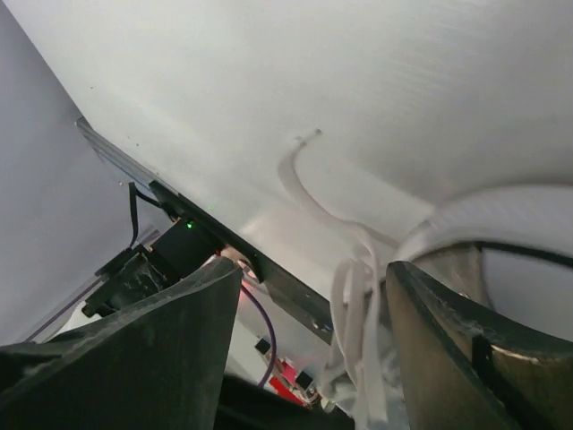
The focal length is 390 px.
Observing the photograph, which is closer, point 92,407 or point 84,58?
point 92,407

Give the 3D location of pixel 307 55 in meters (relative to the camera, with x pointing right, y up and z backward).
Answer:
(0.009, 0.069, -0.166)

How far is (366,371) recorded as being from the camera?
0.612ft

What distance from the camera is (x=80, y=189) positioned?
2.222ft

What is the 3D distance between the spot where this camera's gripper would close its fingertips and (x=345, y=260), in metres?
0.138

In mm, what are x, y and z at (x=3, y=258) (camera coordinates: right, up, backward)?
(-443, -68, -641)

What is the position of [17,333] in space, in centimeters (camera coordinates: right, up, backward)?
(-47.9, -21.2, -72.8)

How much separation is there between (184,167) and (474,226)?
1.073 ft

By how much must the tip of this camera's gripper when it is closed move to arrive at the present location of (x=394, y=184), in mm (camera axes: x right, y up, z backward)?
(43, 32, -36)

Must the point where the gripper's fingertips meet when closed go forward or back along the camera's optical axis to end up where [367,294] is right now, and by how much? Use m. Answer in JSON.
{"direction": "forward", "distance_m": 0.058}

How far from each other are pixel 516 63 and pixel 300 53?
91mm

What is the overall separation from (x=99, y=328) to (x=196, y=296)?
28 mm

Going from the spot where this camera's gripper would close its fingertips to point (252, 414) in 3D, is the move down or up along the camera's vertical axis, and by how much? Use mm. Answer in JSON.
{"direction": "down", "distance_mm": 85}

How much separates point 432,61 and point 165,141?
319mm

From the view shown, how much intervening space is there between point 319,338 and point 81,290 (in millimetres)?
526

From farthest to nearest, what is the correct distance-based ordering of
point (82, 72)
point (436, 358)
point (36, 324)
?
point (36, 324) > point (82, 72) > point (436, 358)

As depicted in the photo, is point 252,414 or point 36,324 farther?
point 36,324

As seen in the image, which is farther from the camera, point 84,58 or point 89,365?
point 84,58

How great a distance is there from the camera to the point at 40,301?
73.0cm

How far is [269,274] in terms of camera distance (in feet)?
1.529

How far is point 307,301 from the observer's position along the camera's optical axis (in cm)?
43.0

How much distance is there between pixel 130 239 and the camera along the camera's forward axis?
0.817 metres

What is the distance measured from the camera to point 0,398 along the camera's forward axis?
0.047 metres

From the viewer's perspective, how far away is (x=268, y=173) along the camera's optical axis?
278mm

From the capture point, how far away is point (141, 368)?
74mm

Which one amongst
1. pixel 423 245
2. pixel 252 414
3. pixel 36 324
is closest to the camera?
pixel 423 245

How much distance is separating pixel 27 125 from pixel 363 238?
544 mm
